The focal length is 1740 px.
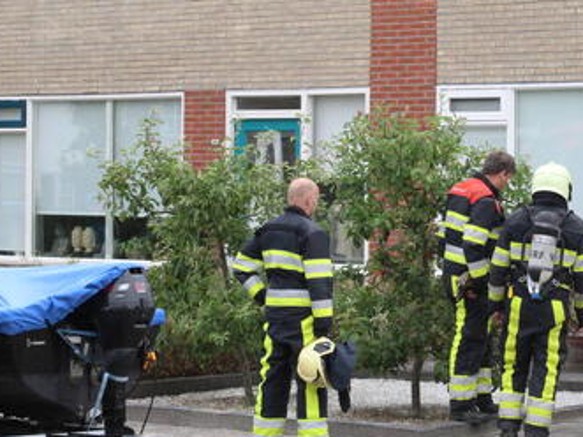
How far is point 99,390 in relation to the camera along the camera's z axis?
1009 centimetres

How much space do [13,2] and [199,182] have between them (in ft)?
25.3

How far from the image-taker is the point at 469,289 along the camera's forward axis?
12305mm

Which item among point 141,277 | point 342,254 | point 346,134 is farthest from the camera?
point 342,254

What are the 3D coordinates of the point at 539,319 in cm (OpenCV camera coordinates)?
(168, 68, 1172)

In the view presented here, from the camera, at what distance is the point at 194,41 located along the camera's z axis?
62.8 feet

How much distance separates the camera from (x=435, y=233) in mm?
12967

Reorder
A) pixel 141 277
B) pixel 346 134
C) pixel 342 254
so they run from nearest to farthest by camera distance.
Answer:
pixel 141 277 < pixel 346 134 < pixel 342 254

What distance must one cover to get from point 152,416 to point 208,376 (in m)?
1.71

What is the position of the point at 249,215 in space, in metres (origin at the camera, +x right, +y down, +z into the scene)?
(-0.34, -0.02, 13.88)

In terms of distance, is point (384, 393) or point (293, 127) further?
point (293, 127)

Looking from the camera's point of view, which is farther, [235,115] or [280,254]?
[235,115]

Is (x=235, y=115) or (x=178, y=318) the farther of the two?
(x=235, y=115)

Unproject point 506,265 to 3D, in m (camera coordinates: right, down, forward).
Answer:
(1.49, 0.32, 12.03)

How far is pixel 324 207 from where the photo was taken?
13415 mm

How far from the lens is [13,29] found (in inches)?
810

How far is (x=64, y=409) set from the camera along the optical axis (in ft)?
32.9

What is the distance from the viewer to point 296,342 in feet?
36.3

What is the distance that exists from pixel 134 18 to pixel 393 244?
734 centimetres

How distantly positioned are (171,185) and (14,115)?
7497 mm

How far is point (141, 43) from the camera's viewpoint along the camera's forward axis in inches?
769

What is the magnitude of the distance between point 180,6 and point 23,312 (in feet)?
32.8

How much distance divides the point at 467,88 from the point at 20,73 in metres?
5.93
